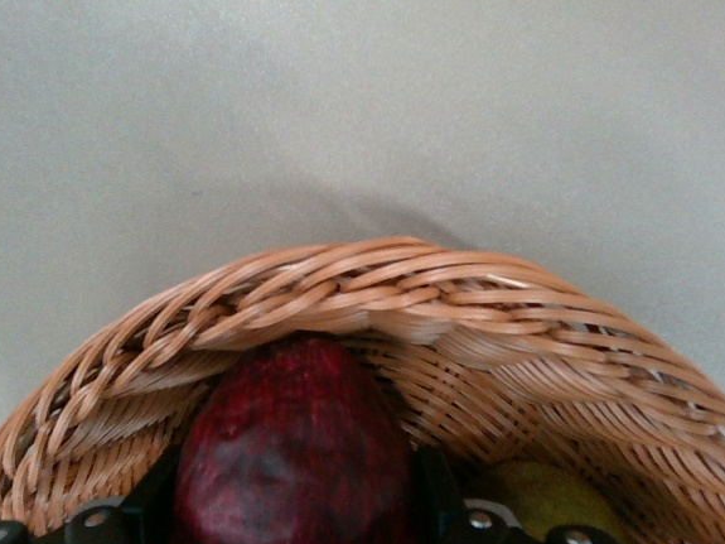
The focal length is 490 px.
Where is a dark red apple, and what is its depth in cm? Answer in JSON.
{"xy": [295, 489], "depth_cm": 11.4}
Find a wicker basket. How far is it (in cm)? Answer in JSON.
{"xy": [502, 365], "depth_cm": 15.2}
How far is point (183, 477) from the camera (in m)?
0.125
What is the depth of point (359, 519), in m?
0.115
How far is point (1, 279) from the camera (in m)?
0.189
